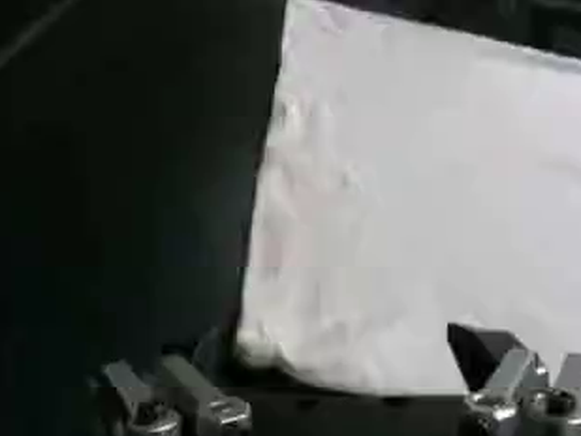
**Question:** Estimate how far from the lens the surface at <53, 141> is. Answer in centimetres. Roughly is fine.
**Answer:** about 37 cm

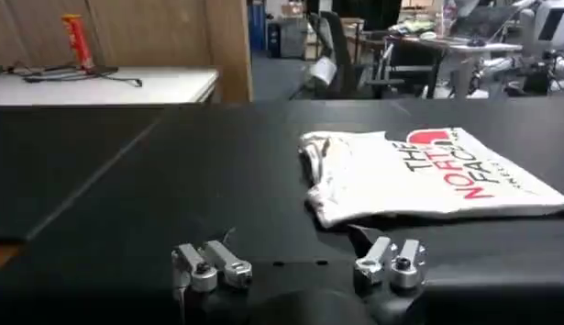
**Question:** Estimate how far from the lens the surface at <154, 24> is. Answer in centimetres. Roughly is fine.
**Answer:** about 138 cm

